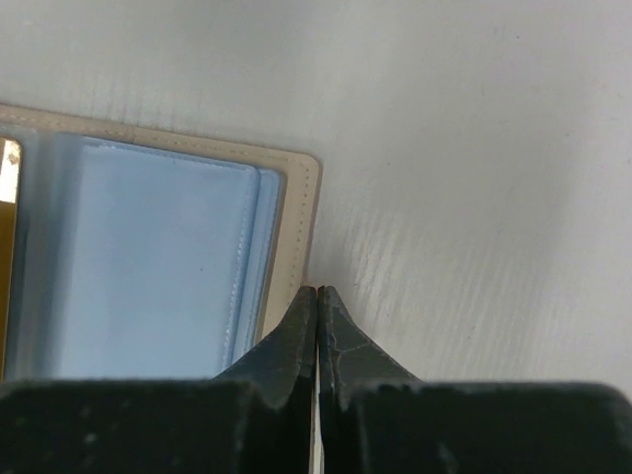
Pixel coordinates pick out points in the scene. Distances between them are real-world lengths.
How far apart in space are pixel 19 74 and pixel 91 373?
96 mm

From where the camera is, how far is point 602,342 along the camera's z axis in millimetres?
169

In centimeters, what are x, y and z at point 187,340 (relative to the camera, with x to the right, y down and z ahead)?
(-4.2, 3.4, 15.5)

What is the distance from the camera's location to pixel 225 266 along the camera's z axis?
6.00 inches

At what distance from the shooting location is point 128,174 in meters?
0.15

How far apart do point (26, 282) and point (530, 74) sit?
0.578 feet

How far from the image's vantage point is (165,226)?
0.15 metres

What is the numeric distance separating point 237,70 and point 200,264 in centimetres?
6.2

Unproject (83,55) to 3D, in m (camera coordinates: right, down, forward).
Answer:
(-0.071, -0.056, 0.145)

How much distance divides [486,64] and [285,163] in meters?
0.07

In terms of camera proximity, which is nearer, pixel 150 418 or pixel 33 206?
pixel 150 418

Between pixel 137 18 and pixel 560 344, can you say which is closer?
pixel 137 18

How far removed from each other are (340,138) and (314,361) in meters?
0.09

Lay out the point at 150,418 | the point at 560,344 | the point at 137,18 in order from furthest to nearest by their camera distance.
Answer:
the point at 560,344, the point at 137,18, the point at 150,418

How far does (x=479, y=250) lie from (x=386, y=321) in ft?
0.13

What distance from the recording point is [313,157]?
154 millimetres

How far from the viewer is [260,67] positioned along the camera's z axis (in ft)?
0.49

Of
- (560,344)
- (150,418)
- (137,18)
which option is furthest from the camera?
(560,344)

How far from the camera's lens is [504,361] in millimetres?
167

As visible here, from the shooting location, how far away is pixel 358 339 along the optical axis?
9.9 centimetres

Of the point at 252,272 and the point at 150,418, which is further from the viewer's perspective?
the point at 252,272

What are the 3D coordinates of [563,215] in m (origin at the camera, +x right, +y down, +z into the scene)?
(0.086, -0.008, 0.163)

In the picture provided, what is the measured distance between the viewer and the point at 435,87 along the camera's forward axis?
154 mm
